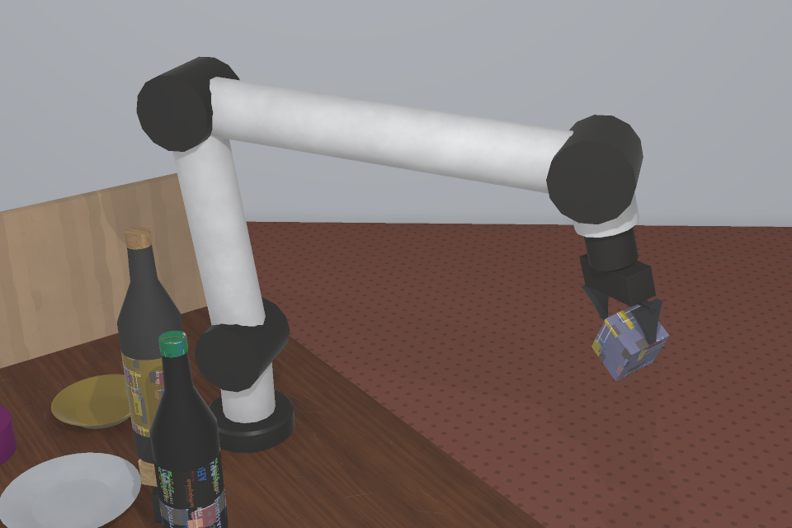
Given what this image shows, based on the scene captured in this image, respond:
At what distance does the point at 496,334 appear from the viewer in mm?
3073

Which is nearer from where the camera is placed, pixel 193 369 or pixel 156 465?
pixel 156 465

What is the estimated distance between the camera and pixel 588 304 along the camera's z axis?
3249 millimetres

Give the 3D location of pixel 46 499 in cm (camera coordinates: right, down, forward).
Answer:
(-46.0, 31.0, 130.4)

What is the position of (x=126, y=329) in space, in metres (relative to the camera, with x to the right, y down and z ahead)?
(-0.319, 0.078, 1.173)

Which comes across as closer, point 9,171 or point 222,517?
point 222,517

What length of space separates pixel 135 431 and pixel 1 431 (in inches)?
10.22

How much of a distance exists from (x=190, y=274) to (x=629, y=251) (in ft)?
3.285

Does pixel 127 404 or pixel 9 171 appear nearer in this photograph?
pixel 127 404

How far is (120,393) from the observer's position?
5.044ft

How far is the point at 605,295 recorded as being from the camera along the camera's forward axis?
124.5 cm

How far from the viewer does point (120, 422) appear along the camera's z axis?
1.469 m

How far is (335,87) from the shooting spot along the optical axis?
3.726 metres

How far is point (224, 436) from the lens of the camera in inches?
54.74

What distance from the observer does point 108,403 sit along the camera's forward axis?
4.982 ft

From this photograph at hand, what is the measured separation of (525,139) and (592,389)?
176.6 cm

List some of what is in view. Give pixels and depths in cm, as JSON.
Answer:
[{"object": "plate", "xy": [93, 402], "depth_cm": 152.1}]

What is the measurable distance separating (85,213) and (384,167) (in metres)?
2.187
